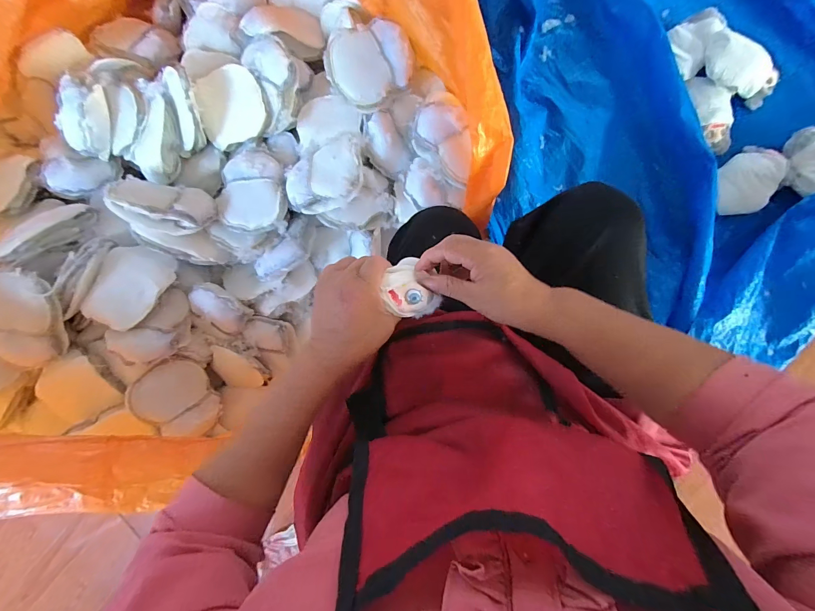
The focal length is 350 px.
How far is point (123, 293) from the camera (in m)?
0.670
